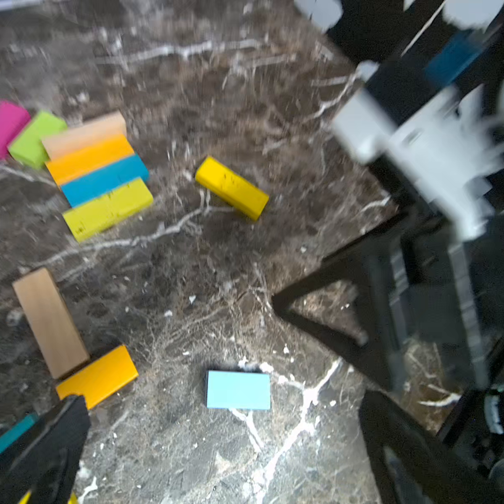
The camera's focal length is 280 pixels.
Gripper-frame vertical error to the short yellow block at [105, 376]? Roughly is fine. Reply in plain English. The gripper's vertical error to the short yellow block at [105, 376], expressed in its own frame, is 11 cm down.
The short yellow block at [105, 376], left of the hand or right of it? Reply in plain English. Going by the photo, left.
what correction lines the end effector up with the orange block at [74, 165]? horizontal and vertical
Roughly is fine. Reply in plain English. You'd go 16 cm left and 2 cm up.
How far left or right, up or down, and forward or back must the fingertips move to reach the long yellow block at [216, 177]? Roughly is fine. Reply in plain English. Approximately 0 cm left, 0 cm up and 28 cm forward.
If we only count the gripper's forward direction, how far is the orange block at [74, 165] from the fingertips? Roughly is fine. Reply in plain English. Something like 25 cm.
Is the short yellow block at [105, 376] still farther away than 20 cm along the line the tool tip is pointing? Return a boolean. false
